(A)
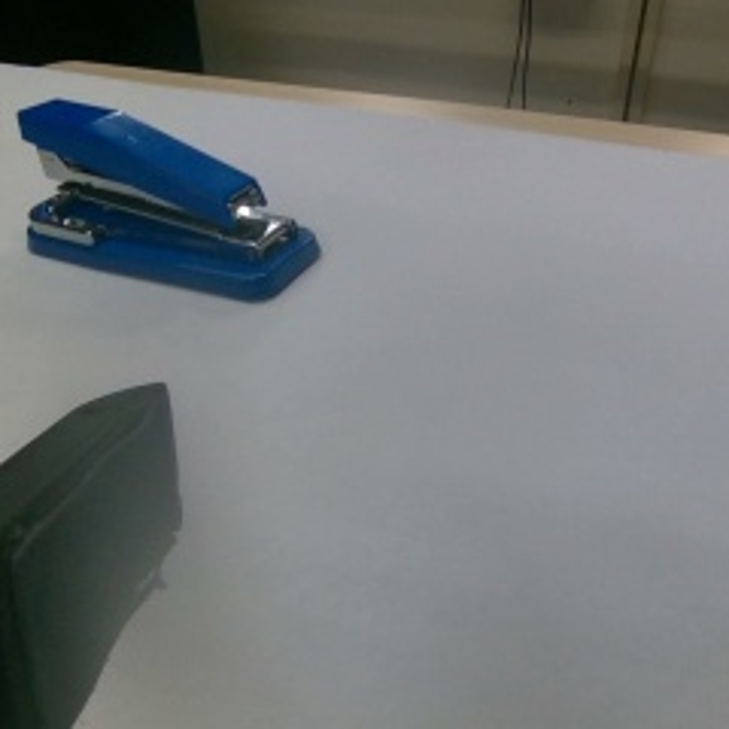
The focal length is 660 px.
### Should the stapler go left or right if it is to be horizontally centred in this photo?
right

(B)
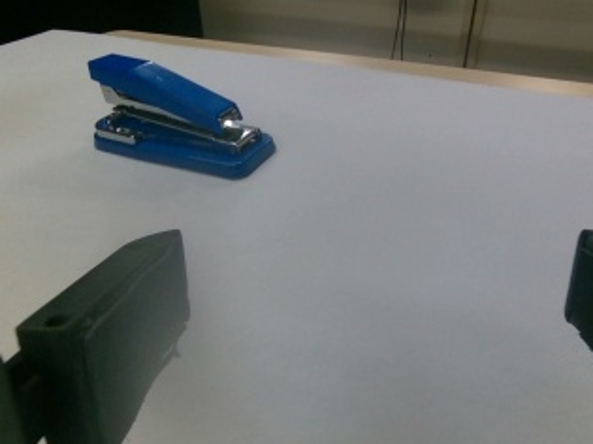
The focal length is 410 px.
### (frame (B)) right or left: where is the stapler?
left

